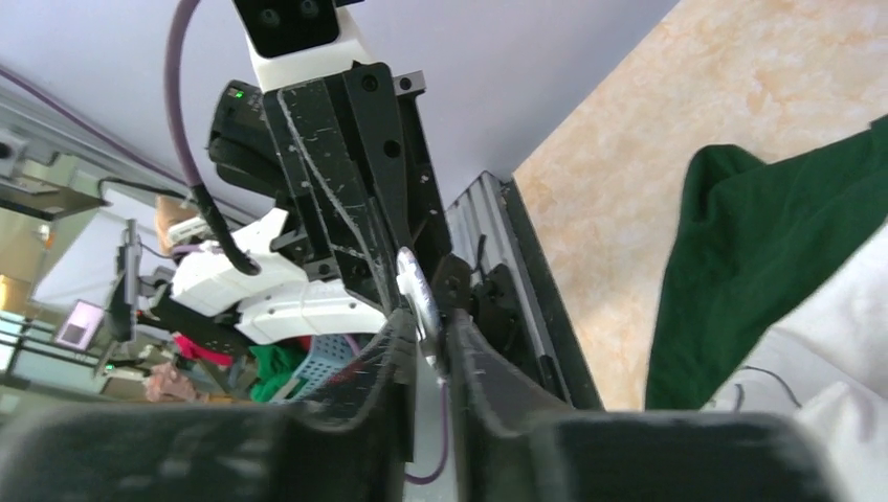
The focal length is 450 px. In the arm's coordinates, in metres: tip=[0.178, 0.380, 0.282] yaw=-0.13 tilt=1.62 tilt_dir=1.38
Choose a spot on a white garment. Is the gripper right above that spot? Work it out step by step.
White garment: pixel (808, 377)
Going straight down, the gripper lands at: (770, 486)
Error right in the picture ~ 0.055 m
Error up in the picture ~ 0.036 m
Picture right, in the arm's axes = (cos(yaw), sin(yaw)) = (cos(-0.13), sin(-0.13)) = (0.992, -0.130)
Picture up, in the arm's axes = (-sin(yaw), cos(yaw)) = (0.130, 0.992)
Move = error right * picture right + error up * picture up = 0.055 * (0.992, -0.130) + 0.036 * (0.130, 0.992) = (0.059, 0.029) m
New position = tip + move = (0.178, 0.380) + (0.059, 0.029) = (0.237, 0.409) m
Length of the move = sqrt(0.059**2 + 0.029**2) = 0.066 m
Lined up (within 0.02 m)? 0.066 >= 0.02, so no
